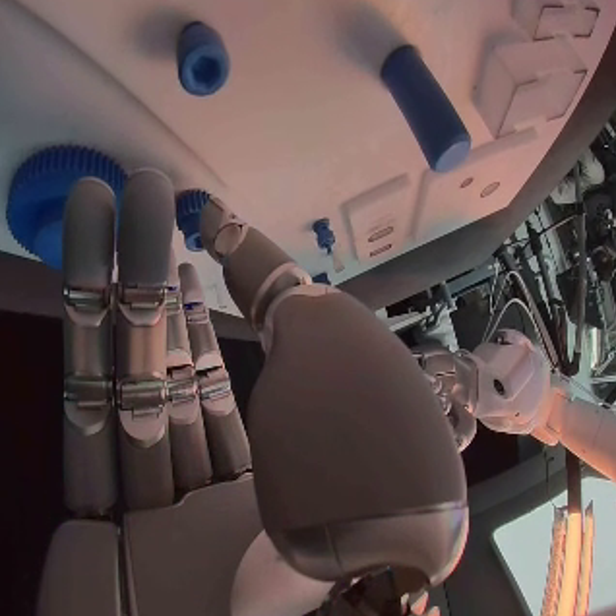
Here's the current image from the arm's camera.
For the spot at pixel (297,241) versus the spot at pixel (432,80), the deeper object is the spot at pixel (297,241).
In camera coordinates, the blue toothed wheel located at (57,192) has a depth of 6.5cm.
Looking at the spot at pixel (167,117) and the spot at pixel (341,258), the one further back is the spot at pixel (341,258).
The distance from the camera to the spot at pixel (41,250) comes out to 7.2cm.
